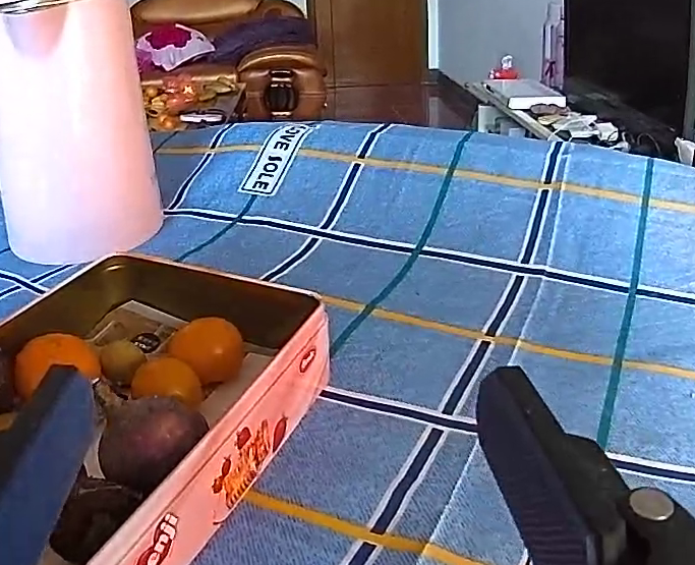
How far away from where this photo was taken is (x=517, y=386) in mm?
112

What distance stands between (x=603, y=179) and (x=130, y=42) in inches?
14.93

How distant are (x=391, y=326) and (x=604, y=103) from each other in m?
1.801

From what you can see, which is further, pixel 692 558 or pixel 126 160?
pixel 126 160

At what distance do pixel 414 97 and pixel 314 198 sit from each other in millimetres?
3887

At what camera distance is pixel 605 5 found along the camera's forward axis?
171.9 cm

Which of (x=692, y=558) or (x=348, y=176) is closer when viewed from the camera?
(x=692, y=558)

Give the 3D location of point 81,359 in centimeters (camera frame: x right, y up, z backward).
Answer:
(-13.3, -4.2, -29.5)

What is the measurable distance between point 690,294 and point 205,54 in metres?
3.420

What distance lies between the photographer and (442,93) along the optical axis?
4.218m

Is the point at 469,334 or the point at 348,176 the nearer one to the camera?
the point at 469,334

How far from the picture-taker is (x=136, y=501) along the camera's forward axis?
21.5 centimetres

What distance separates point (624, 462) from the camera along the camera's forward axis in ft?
0.871

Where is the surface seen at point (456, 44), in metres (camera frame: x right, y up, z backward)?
(0.755, 1.568, -3.933)

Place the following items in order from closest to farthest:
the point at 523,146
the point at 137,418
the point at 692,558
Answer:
the point at 692,558 → the point at 137,418 → the point at 523,146

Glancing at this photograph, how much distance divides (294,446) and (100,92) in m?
0.296

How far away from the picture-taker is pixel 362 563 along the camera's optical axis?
22.7 centimetres

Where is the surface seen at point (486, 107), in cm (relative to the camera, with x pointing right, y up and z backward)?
(56.7, 68.5, -239.3)

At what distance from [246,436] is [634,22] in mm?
1786

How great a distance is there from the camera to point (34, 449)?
8.8cm

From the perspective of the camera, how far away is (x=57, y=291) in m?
0.328

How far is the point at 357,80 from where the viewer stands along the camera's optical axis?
442.2 centimetres

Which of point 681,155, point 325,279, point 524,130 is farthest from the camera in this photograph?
point 524,130
